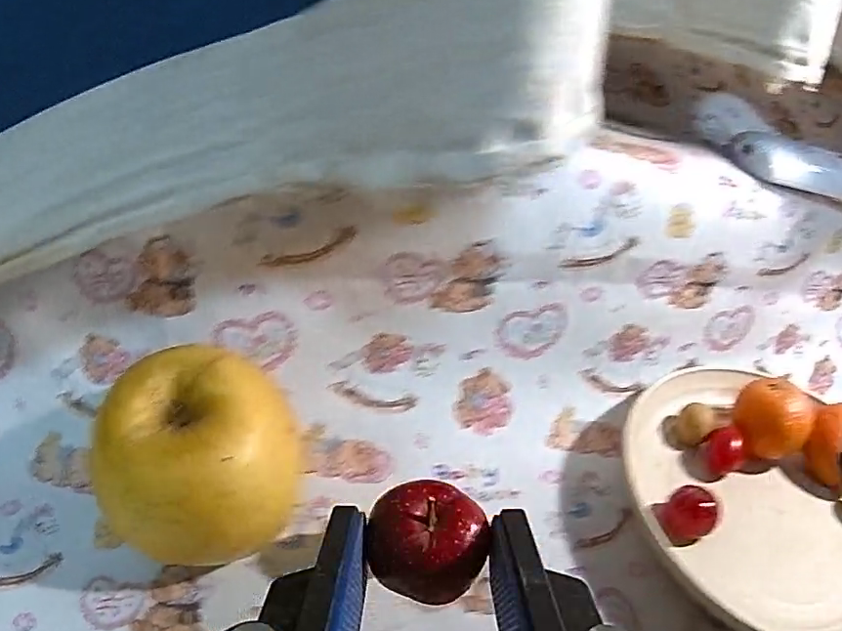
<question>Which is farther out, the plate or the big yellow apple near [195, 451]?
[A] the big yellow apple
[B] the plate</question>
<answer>B</answer>
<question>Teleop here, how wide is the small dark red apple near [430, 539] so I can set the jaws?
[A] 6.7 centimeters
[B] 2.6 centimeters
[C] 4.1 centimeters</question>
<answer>B</answer>
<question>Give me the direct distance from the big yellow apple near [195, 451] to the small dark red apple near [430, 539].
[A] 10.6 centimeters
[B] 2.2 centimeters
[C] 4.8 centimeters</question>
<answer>A</answer>
